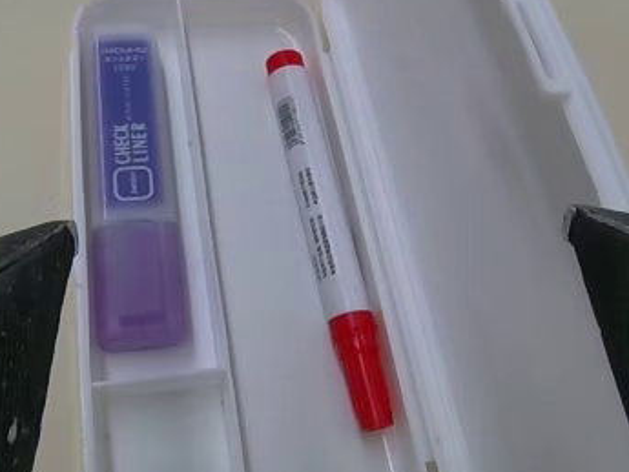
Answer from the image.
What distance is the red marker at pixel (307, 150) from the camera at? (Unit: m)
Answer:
About 0.248 m
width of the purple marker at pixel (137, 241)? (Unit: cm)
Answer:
About 2.4 cm
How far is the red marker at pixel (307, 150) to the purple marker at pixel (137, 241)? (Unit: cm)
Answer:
About 7.2 cm
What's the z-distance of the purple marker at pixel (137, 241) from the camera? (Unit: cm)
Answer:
About 20.6 cm
